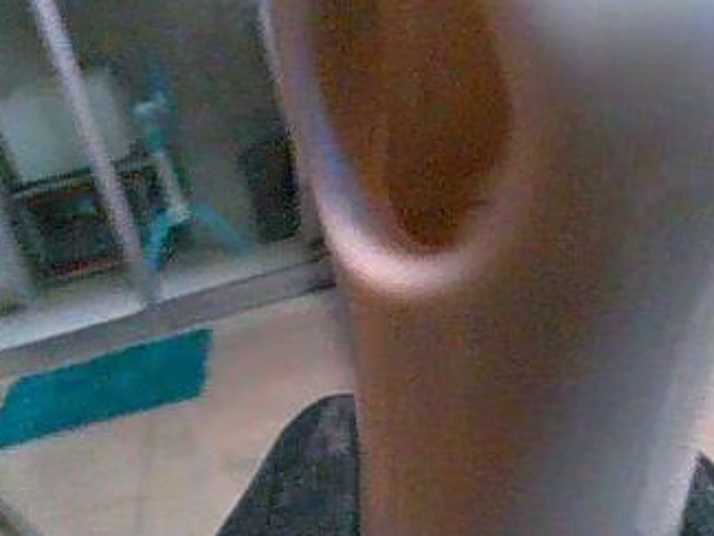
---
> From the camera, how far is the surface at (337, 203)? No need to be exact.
6 cm
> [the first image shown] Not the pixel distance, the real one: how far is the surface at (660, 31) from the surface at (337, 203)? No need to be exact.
2 cm
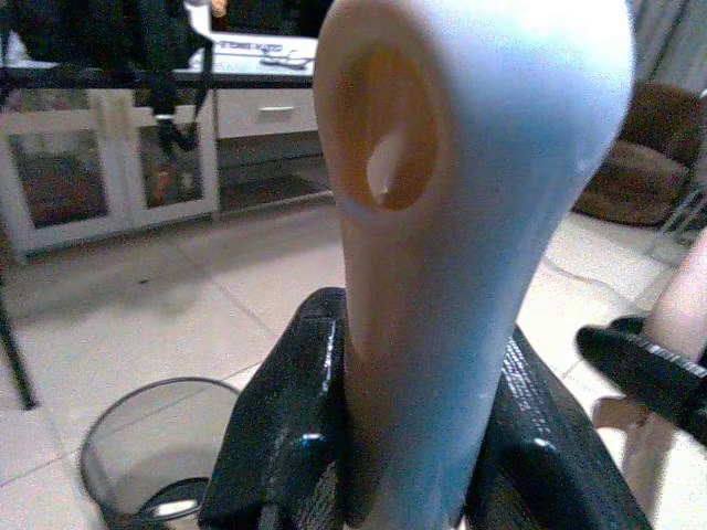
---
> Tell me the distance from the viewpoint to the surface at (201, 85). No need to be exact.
86 cm
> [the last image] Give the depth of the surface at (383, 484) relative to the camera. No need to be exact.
6 cm
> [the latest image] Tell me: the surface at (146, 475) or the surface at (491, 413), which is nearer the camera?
the surface at (491, 413)
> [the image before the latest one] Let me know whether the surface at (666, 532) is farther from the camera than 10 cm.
no
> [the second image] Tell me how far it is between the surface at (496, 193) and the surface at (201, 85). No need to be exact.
93 cm
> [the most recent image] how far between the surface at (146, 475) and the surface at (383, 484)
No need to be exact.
87 cm
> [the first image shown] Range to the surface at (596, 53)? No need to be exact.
5 cm
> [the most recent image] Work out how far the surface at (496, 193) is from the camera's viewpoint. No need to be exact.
5 cm
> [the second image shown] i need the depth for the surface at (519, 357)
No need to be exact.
7 cm
